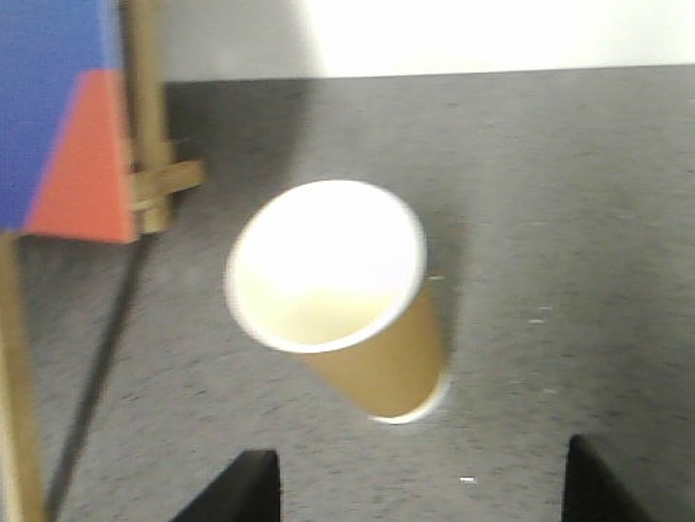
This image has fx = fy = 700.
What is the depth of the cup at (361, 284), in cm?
31.8
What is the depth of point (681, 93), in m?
0.485
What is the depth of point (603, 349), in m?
0.408
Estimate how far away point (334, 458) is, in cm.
41.1
